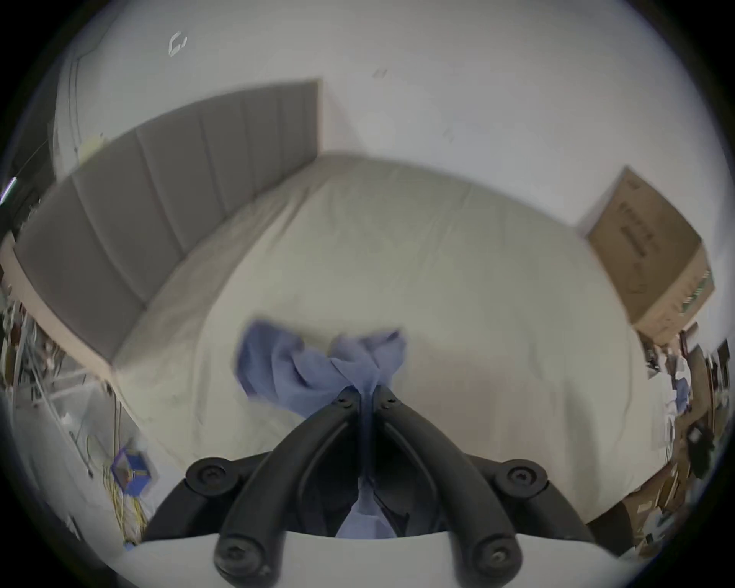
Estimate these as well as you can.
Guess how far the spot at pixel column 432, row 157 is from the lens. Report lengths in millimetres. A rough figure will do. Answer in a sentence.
Its depth is about 826 millimeters.
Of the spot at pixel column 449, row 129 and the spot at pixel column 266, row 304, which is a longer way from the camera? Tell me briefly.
the spot at pixel column 449, row 129
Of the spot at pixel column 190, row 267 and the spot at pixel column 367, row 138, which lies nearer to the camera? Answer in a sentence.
The spot at pixel column 190, row 267 is in front.
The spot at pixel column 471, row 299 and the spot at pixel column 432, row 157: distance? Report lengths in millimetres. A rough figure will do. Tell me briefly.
Best guess: 766 millimeters.
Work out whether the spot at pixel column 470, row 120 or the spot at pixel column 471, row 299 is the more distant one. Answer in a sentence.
The spot at pixel column 470, row 120 is deeper.
